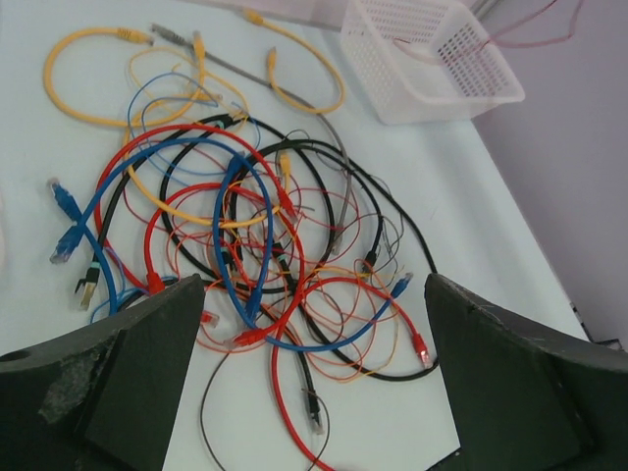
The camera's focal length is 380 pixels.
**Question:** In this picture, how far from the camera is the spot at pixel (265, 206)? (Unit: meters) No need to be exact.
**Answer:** ~0.48 meters

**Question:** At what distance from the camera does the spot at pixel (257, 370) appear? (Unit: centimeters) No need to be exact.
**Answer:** ~39 centimeters

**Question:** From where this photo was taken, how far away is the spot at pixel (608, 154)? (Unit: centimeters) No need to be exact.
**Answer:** ~68 centimeters

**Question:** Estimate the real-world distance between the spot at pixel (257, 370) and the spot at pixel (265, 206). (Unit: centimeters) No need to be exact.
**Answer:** ~19 centimeters

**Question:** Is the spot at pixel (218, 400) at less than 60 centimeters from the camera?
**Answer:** yes

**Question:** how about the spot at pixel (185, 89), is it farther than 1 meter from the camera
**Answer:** no

